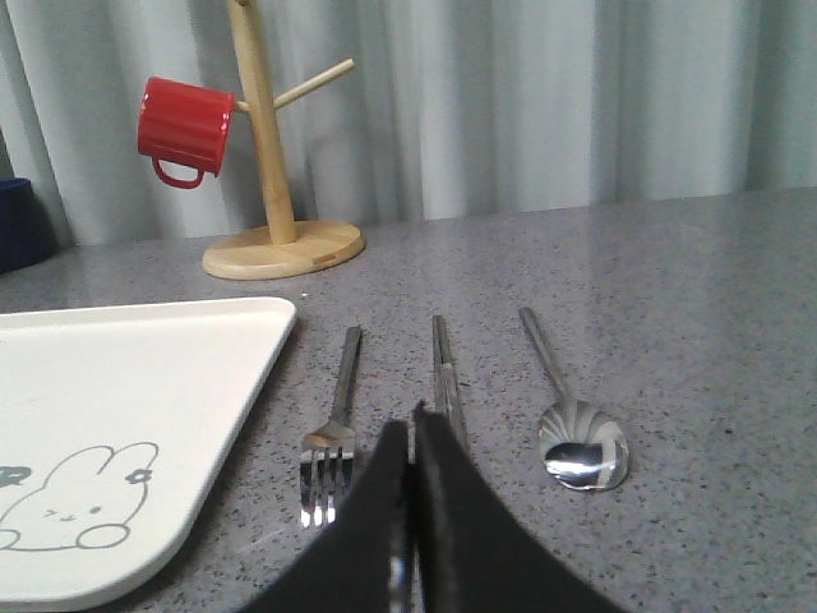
(1) How far must the fingertips go to be at the spoon @ (x=582, y=446) in mm? A rough figure will do. Say it as you would aloud.
Solution: one hundred seventy-three millimetres
(2) from the fingertips, is the tray @ (x=125, y=401) under 200 millimetres away
Yes or no?
Solution: no
